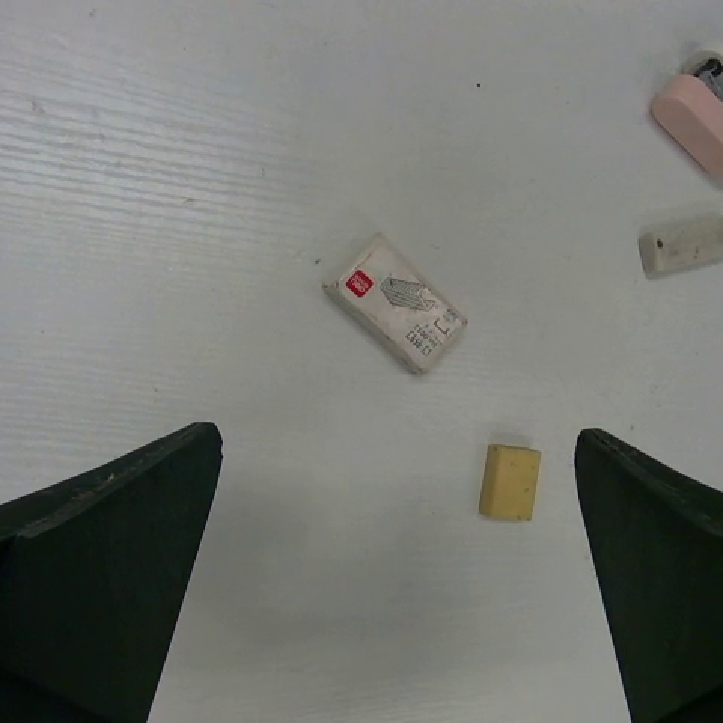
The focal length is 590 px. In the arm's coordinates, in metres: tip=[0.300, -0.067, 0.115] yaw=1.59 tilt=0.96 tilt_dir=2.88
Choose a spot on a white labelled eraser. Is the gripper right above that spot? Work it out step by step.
White labelled eraser: pixel (395, 302)
Where the gripper would land: (312, 415)
Offset right in the image: about 0.030 m
Offset up in the image: about 0.046 m
Image right, in the arm's axes = (cos(yaw), sin(yaw)) = (cos(1.59), sin(1.59)) = (-0.019, 1.000)
Image up, in the arm's axes = (-sin(yaw), cos(yaw)) = (-1.000, -0.019)
Move = offset right * image right + offset up * image up = 0.030 * (-0.019, 1.000) + 0.046 * (-1.000, -0.019) = (-0.047, 0.029) m
New position = tip + move = (0.300, -0.067) + (-0.047, 0.029) = (0.253, -0.038) m
Length of the move = sqrt((-0.047)^2 + 0.029^2) = 0.055 m
Lined up (within 0.02 m)? 0.055 >= 0.02, so no
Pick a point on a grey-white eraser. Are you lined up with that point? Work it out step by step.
Grey-white eraser: pixel (687, 244)
Where the gripper would land: (312, 415)
Offset right in the image: about 0.185 m
Offset up in the image: about 0.084 m
Image right, in the arm's axes = (cos(yaw), sin(yaw)) = (cos(1.59), sin(1.59)) = (-0.019, 1.000)
Image up, in the arm's axes = (-sin(yaw), cos(yaw)) = (-1.000, -0.019)
Move = offset right * image right + offset up * image up = 0.185 * (-0.019, 1.000) + 0.084 * (-1.000, -0.019) = (-0.088, 0.183) m
New position = tip + move = (0.300, -0.067) + (-0.088, 0.183) = (0.212, 0.116) m
Length of the move = sqrt((-0.088)^2 + 0.183^2) = 0.203 m
Lined up (within 0.02 m)? 0.203 >= 0.02, so no
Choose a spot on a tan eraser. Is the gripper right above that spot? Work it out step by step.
Tan eraser: pixel (509, 482)
Where the gripper would land: (312, 415)
Offset right in the image: about 0.086 m
Offset up in the image: about -0.031 m
Image right, in the arm's axes = (cos(yaw), sin(yaw)) = (cos(1.59), sin(1.59)) = (-0.019, 1.000)
Image up, in the arm's axes = (-sin(yaw), cos(yaw)) = (-1.000, -0.019)
Move = offset right * image right + offset up * image up = 0.086 * (-0.019, 1.000) + (-0.031) * (-1.000, -0.019) = (0.029, 0.087) m
New position = tip + move = (0.300, -0.067) + (0.029, 0.087) = (0.329, 0.020) m
Length of the move = sqrt(0.029^2 + 0.087^2) = 0.092 m
Lined up (within 0.02 m)? 0.092 >= 0.02, so no
